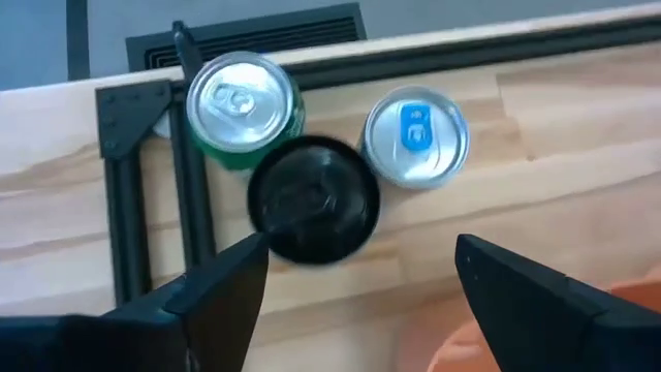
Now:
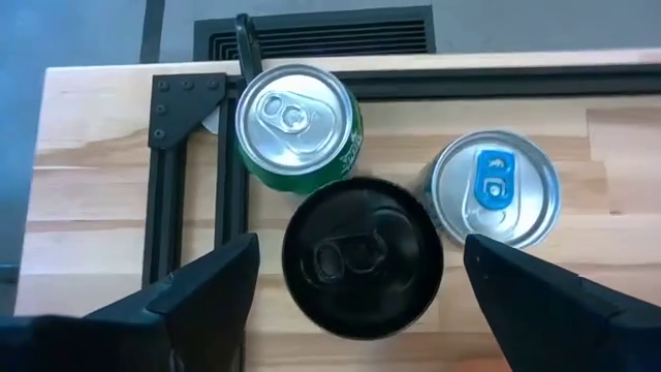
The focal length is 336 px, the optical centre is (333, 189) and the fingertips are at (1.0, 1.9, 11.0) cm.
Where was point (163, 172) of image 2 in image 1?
[120, 181]
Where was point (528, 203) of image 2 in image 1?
[445, 142]
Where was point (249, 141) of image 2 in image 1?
[203, 126]
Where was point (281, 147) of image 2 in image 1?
[233, 128]
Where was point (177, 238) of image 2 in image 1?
[143, 244]
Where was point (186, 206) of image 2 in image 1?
[148, 211]
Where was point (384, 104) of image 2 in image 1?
[322, 90]
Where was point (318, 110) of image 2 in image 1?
[261, 92]
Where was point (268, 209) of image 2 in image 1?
[228, 200]
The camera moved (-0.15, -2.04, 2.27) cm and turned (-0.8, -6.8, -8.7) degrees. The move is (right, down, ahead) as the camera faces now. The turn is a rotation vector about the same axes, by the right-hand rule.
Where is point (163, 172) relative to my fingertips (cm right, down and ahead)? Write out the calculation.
Same point in image 1: (120, 181)
Lens distortion: small
Corrected for the turn = (120, 181) rotated by (0.8, 6.8, 8.7) degrees = (176, 150)
Disparity in y = 150 - 172 = -22 px
Pixels from centre = 150 - 189 = -39 px
Depth = (focal length × move down - pixels from centre × move ahead) / disparity = (336 × (-2.04) - (-39) × 2.27) / (-22) = (-685.44 - (-88.53)) / (-22) = -596.91 / (-22) = 27.1 cm
Right of the camera = (x - centre x) × depth / focal length = (163 - 333) × 27.1 / 336 = -13.7 cm
Down from the camera = (y - centre y) × depth / focal length = (172 - 189) × 27.1 / 336 = -1.4 cm
From the fingertips = (right, down, depth) - fingertips = (-13.7, -1.4, 27.1) - (1.0, 1.9, 11.0) = (-14.7, -3.3, 16.1) cm
Would closing now pinch that exact spot? no
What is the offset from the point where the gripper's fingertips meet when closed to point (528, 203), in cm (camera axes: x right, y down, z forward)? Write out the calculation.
Same point in image 1: (445, 142)
Lens distortion: small
Corrected for the turn = (445, 142) rotated by (0.8, 6.8, 8.7) degrees = (498, 156)
Disparity in y = 156 - 203 = -47 px
Pixels from centre = 156 - 189 = -33 px
Depth = (focal length × move down - pixels from centre × move ahead) / disparity = (336 × (-2.04) - (-33) × 2.27) / (-47) = (-685.44 - (-74.91)) / (-47) = -610.53 / (-47) = 13.0 cm
Right of the camera = (x - centre x) × depth / focal length = (528 - 333) × 13.0 / 336 = 7.5 cm
Down from the camera = (y - centre y) × depth / focal length = (203 - 189) × 13.0 / 336 = 0.5 cm
From the fingertips = (right, down, depth) - fingertips = (7.5, 0.5, 13.0) - (1.0, 1.9, 11.0) = (6.5, -1.4, 2.0) cm
Would closing now pinch that exact spot? no
